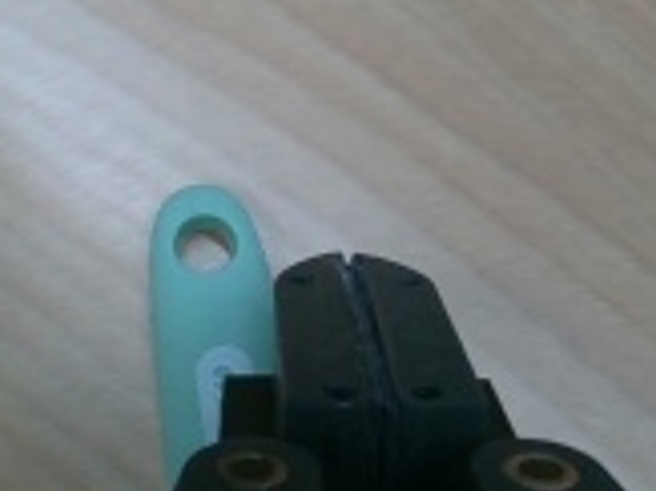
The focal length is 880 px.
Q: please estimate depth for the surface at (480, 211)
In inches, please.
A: 5.0 in
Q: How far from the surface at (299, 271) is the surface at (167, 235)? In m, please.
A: 0.020 m
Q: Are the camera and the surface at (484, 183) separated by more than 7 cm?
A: yes
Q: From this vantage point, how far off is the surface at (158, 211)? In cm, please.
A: 11.9 cm
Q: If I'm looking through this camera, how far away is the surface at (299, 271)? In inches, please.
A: 4.3 in
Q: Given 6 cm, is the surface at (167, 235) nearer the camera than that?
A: no
